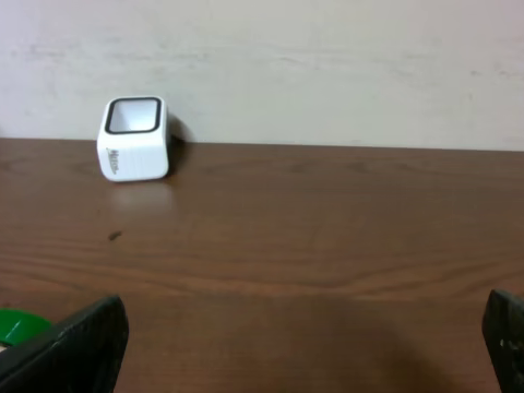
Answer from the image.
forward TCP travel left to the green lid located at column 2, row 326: 84 mm
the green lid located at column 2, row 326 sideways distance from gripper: left 177 mm
